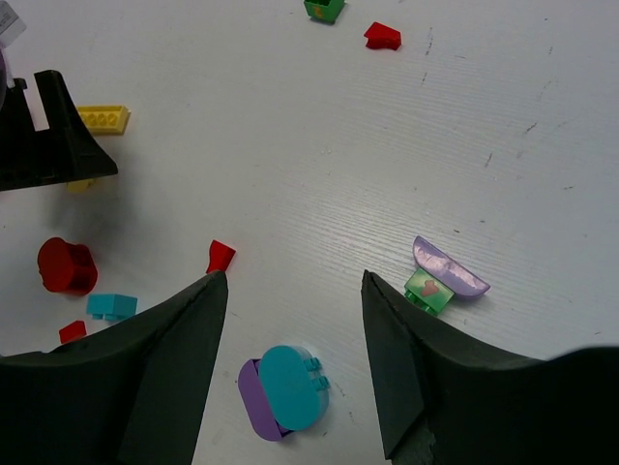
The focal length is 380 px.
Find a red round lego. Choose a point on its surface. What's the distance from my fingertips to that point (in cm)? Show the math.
Where the fingertips would meet: at (293, 280), depth ≈ 14.9 cm
Red round lego: at (68, 268), depth ≈ 38.3 cm
Forward = object depth − fingertip depth = 38.3 − 14.9 = 23.4 cm
Right of the fingertips ≈ -24.0 cm
Down from the fingertips ≈ 1.5 cm
Distance = √(forward² + right² + down²) = √(23.4² + (-24.0)² + 1.5²) = 33.6 cm
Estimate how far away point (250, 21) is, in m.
0.448
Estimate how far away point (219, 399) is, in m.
0.333
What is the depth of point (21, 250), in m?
0.451
